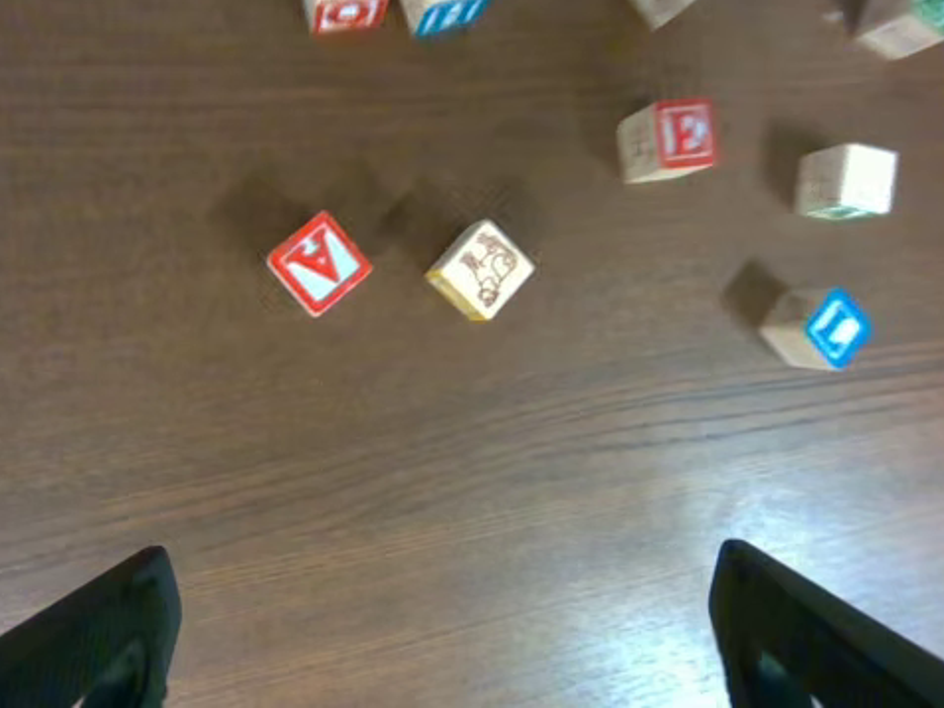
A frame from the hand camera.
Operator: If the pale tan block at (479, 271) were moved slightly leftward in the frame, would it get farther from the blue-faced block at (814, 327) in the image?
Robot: Yes.
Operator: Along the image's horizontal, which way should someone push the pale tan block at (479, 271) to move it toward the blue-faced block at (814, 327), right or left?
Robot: Right.
